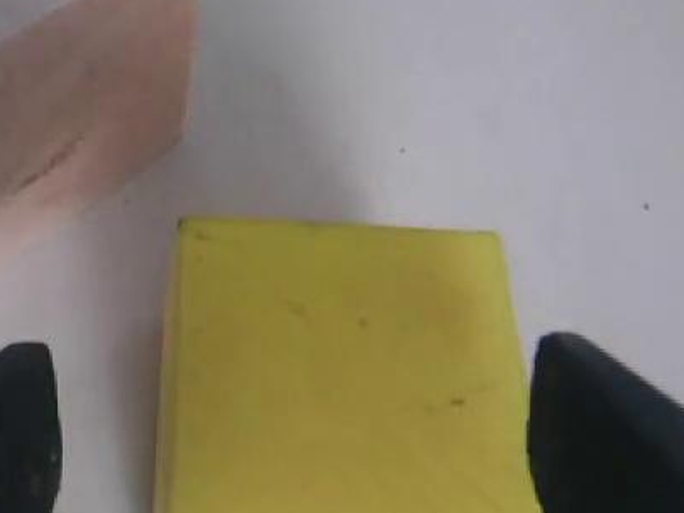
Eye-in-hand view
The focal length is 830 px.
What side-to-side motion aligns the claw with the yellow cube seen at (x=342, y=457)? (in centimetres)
right: 0.7
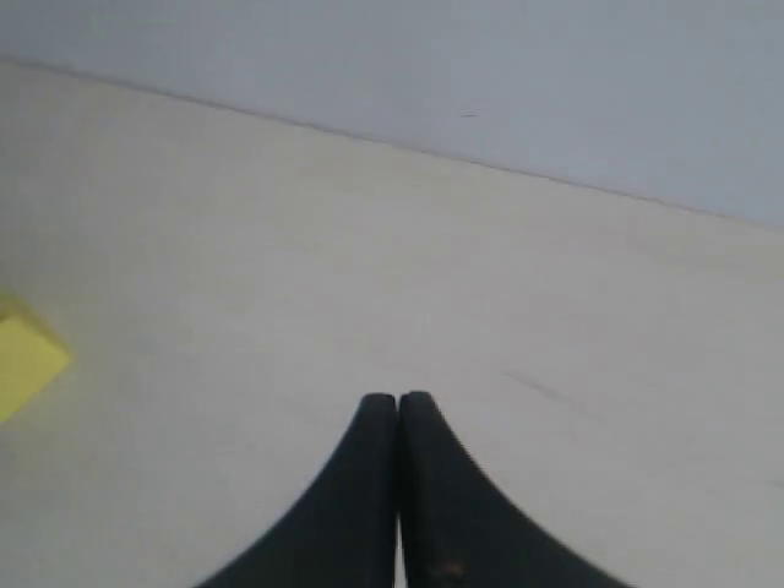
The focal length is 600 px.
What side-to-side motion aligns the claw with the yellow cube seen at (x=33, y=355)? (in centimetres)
left: 21.3
